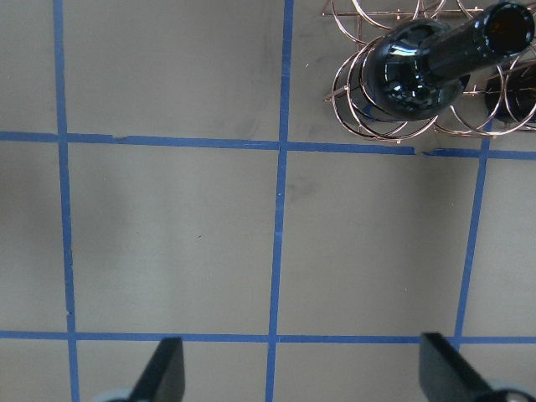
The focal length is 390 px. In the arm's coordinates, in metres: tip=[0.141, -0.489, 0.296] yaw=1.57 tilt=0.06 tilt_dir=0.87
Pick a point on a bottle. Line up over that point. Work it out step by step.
Bottle: at (414, 73)
Spot straight below the gripper: (270, 218)
Error right in the image ≈ 0.092 m
Error up in the image ≈ 0.129 m
Image right, in the arm's axes = (cos(yaw), sin(yaw)) = (cos(1.57), sin(1.57)) = (0.001, 1.000)
Image up, in the arm's axes = (-sin(yaw), cos(yaw)) = (-1.000, 0.001)
Move = error right · image right + error up · image up = 0.092 · (0.001, 1.000) + 0.129 · (-1.000, 0.001) = (-0.129, 0.092) m
Target = tip + move = (0.141, -0.489) + (-0.129, 0.092) = (0.012, -0.397) m
Distance to move = √((-0.129)² + 0.092²) = 0.158 m
Lined up before the move (within 0.02 m)? 0.158 ≥ 0.02, so no
